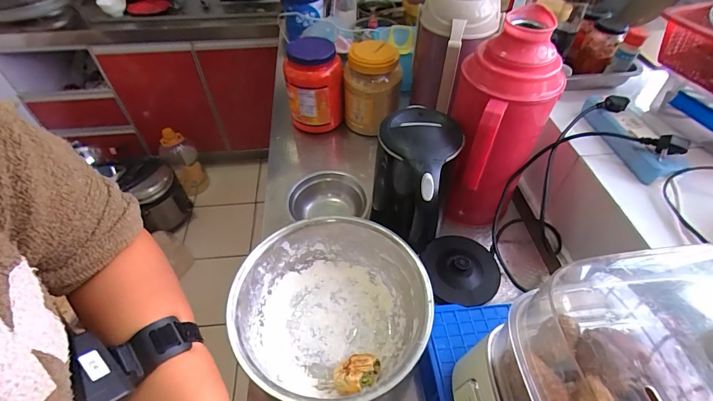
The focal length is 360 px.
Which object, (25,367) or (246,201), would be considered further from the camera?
(246,201)

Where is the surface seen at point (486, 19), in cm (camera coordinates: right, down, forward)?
(24.9, -34.6, 68.4)

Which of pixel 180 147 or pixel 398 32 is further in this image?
pixel 180 147

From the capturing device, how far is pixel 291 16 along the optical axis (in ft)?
4.042

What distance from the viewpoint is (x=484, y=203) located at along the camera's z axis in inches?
28.11

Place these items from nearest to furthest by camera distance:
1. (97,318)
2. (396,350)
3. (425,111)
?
(97,318) → (396,350) → (425,111)

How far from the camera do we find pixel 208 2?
5.332ft

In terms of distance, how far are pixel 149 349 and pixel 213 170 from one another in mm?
1899

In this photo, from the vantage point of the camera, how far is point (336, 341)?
1.927 feet

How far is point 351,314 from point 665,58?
0.723 metres

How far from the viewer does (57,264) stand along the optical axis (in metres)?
0.295

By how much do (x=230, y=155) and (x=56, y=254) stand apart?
1.880 meters

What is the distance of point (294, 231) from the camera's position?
612 mm

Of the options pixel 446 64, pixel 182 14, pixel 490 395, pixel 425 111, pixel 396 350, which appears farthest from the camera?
pixel 182 14

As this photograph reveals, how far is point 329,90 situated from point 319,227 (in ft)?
1.319

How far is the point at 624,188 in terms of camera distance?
564mm

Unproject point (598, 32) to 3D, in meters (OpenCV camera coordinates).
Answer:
(0.520, -0.360, 0.770)

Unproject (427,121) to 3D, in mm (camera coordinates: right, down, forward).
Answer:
(115, -129, 583)

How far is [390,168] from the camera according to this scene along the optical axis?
2.631 feet

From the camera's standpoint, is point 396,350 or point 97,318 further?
point 396,350

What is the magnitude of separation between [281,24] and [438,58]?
0.779m

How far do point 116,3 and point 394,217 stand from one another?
5.240ft

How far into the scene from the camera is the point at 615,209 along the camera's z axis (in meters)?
0.595
